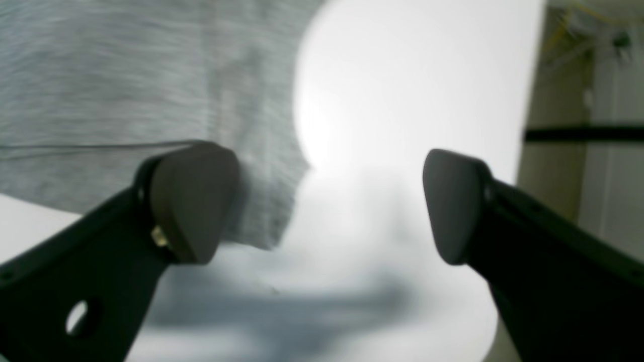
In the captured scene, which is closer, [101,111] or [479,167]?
[479,167]

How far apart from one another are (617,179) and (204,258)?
167.2 cm

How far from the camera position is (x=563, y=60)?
112.5 cm

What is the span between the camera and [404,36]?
0.599 feet

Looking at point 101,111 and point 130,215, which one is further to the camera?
point 101,111

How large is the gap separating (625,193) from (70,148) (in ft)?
5.624

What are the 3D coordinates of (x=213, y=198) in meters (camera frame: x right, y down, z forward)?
(-0.034, 0.005, 0.086)

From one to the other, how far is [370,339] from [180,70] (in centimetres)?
21.4

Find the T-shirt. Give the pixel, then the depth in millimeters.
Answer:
(125, 100), 149 millimeters

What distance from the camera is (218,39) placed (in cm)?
15.7

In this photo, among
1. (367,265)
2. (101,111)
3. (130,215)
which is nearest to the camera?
(130,215)

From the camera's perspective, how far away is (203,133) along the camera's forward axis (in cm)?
15.9

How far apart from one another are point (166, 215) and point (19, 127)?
146 millimetres

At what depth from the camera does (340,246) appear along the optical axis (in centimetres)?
18.6

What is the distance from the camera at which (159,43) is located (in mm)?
149

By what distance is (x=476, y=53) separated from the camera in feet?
0.644

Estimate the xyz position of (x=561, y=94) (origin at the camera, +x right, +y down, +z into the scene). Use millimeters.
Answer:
(998, -365, 1140)

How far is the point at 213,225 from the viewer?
0.281ft
